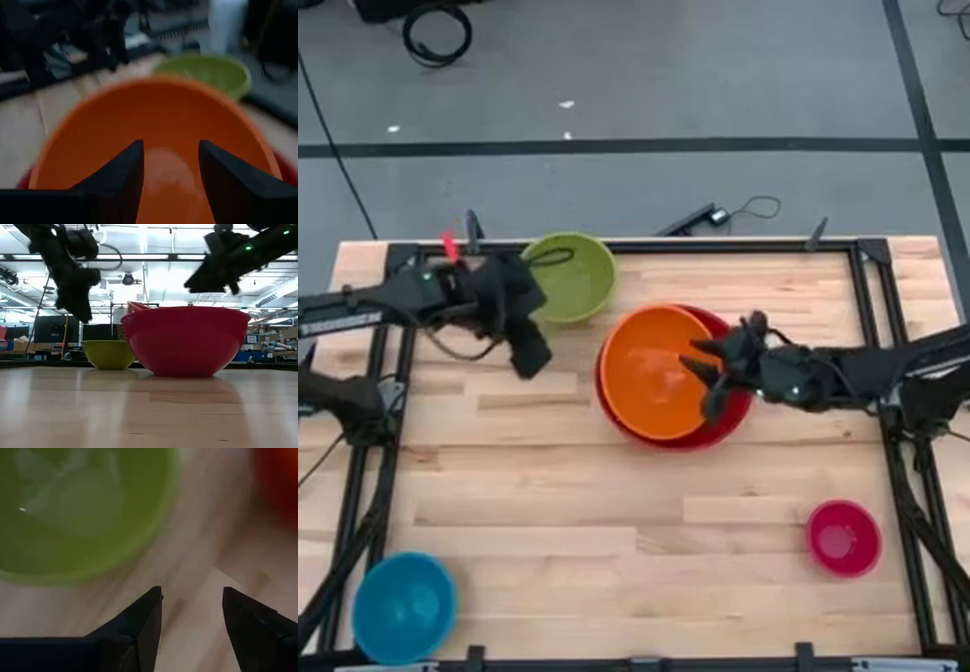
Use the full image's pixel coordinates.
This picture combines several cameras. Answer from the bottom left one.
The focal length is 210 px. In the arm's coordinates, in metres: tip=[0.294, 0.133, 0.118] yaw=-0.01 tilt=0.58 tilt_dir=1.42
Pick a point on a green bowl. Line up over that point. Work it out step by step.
Green bowl: pixel (68, 508)
Going straight down, the gripper lands at: (177, 603)
Error right in the image ≈ -0.121 m
Error up in the image ≈ 0.100 m
Image right, in the arm's axes = (cos(yaw), sin(yaw)) = (cos(-0.01), sin(-0.01)) = (1.000, -0.010)
Image up, in the arm's axes = (-sin(yaw), cos(yaw)) = (0.010, 1.000)
Move = error right × image right + error up × image up = -0.121 × (1.000, -0.010) + 0.100 × (0.010, 1.000) = (-0.120, 0.101) m
New position = tip + move = (0.294, 0.133) + (-0.120, 0.101) = (0.174, 0.234) m
Distance to move = √((-0.120)² + 0.101²) = 0.157 m
Lined up already (within 0.02 m)? 0.157 ≥ 0.02, so no
